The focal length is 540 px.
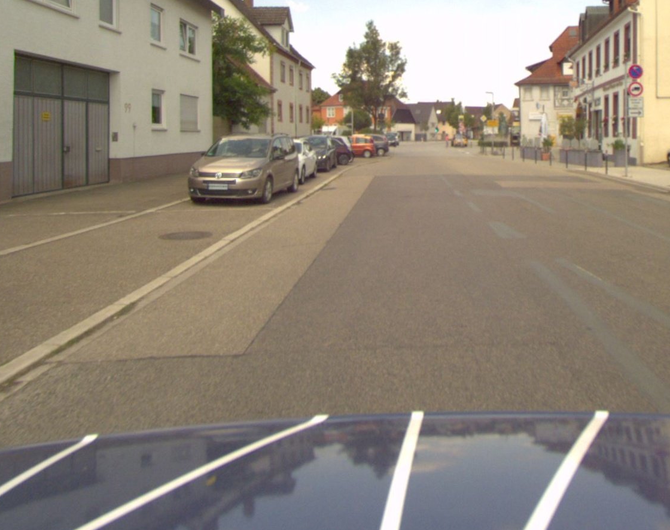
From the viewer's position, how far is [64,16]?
45.2 feet

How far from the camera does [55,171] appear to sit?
15.0 m

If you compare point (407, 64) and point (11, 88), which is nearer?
point (11, 88)

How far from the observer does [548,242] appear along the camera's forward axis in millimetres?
8270

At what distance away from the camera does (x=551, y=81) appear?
5679 centimetres

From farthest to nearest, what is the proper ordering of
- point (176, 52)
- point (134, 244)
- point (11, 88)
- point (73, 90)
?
point (176, 52) > point (73, 90) > point (11, 88) > point (134, 244)

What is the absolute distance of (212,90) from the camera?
24.1m

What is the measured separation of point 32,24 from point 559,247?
41.2 ft

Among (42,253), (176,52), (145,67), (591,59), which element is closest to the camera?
(42,253)

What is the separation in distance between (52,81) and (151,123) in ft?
15.3

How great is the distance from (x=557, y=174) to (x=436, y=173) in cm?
592

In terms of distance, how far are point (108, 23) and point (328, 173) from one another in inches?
404

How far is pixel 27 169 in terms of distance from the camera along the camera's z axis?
1399 cm

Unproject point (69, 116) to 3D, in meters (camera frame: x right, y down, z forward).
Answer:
(-6.91, -4.02, 15.19)

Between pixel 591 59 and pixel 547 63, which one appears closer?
pixel 591 59

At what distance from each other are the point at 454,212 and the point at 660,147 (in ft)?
57.5

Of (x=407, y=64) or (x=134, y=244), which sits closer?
(x=134, y=244)

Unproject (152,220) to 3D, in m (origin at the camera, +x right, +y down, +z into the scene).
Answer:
(-3.47, -0.97, 11.47)

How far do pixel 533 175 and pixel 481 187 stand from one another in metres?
7.32

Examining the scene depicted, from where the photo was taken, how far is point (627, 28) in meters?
24.1

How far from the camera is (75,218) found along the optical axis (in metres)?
11.7

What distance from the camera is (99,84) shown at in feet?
53.8

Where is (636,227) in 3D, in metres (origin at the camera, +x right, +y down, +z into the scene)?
(5.70, -0.63, 9.63)
